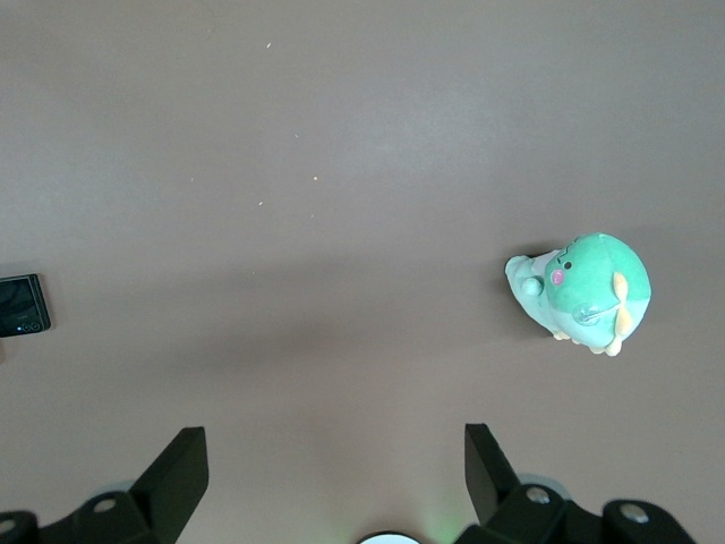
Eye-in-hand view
sideways and up-down gripper shift to the green plush dinosaur = Right 240 mm, then up 6 mm
gripper advance needed to reach the green plush dinosaur = 288 mm
